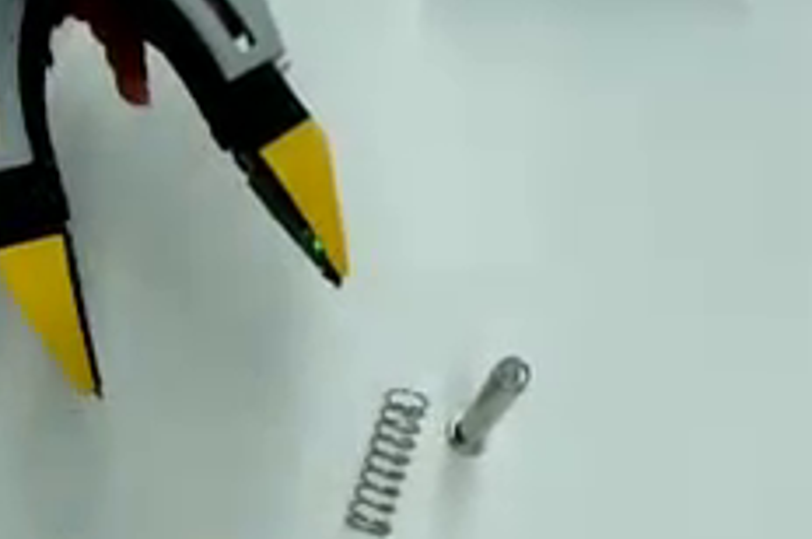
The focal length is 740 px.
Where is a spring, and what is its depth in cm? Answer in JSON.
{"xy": [383, 481], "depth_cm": 26.3}
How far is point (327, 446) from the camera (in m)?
0.266
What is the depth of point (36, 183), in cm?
18.6
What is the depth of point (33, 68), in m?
0.191
